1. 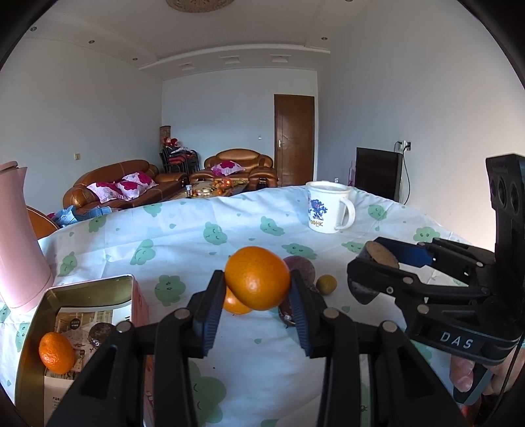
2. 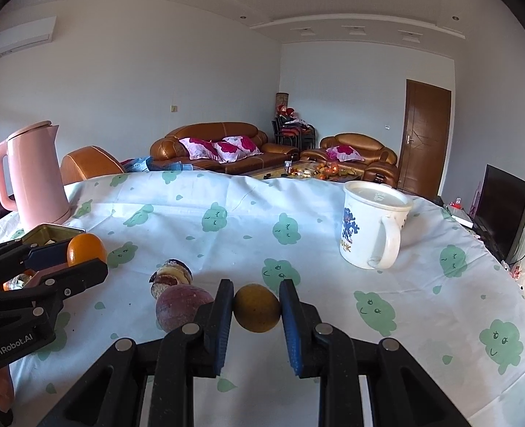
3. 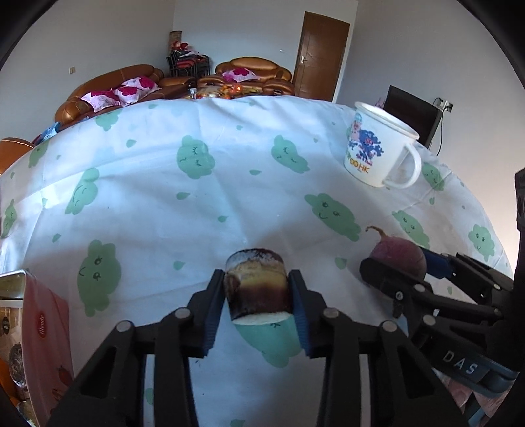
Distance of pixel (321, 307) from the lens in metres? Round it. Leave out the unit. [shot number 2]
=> 0.2
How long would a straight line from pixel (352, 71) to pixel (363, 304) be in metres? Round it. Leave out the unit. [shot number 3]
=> 3.9
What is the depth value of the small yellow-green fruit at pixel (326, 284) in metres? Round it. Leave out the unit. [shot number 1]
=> 0.2
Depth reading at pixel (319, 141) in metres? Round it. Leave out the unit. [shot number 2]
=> 4.1
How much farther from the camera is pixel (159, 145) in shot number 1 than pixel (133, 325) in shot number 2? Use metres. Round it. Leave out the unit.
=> 3.7
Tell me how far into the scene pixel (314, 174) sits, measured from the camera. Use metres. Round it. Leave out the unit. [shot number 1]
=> 4.2
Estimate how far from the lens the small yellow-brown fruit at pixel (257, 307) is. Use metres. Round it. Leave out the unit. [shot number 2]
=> 0.1
